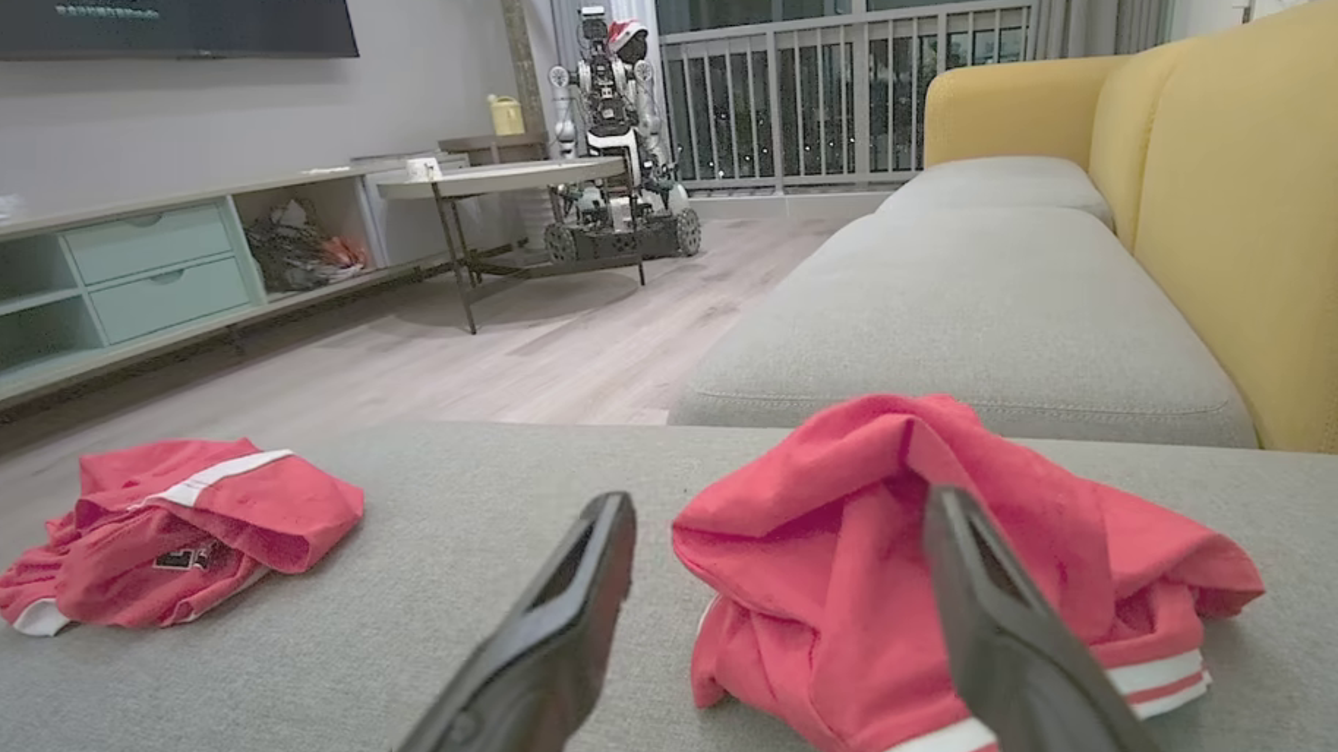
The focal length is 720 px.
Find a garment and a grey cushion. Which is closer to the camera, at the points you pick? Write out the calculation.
Garment: at (204, 512), depth ~ 37.0 cm
Grey cushion: at (997, 307), depth ~ 80.0 cm
Depths: 37.0 < 80.0
Answer: garment
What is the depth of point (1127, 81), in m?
1.841
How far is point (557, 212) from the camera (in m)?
3.242
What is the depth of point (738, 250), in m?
3.275
